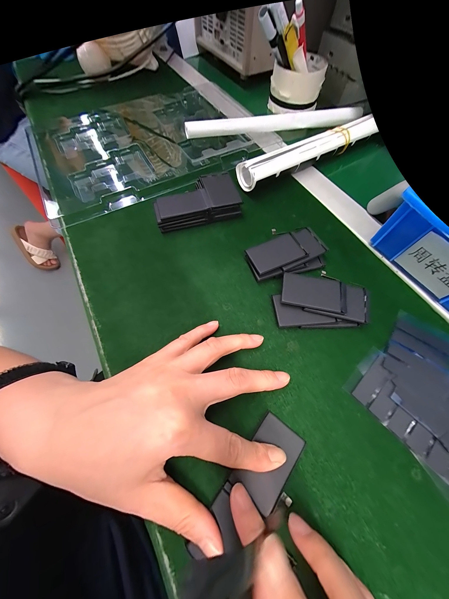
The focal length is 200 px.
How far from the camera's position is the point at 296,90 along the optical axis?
1.076ft

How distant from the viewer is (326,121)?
33.0 centimetres

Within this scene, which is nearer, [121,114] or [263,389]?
[263,389]

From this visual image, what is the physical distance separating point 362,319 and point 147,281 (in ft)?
0.699

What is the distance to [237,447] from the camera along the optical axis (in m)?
0.130

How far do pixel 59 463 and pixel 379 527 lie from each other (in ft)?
0.666

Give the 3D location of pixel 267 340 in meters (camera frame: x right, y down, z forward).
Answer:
(0.039, 0.038, 0.183)

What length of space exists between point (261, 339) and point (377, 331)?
4.35 inches

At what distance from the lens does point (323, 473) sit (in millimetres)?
143

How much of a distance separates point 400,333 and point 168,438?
213mm

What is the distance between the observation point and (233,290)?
0.206 m

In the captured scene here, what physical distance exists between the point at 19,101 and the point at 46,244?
0.844m

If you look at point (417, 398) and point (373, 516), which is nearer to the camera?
point (373, 516)

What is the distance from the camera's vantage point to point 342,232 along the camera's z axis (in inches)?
9.51

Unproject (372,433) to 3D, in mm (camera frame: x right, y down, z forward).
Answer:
(113, 102, 152)

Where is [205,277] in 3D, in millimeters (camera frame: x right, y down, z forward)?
(-20, -24, 216)

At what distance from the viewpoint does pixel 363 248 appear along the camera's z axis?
23.0 centimetres

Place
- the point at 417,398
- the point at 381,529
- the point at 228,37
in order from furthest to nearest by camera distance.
the point at 228,37, the point at 417,398, the point at 381,529

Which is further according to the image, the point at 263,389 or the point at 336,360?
the point at 336,360

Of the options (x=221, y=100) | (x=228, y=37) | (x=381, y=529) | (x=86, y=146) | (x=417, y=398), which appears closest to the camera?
(x=381, y=529)

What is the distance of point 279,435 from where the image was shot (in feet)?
0.491

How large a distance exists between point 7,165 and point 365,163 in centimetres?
119.2

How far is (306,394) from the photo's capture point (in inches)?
6.49
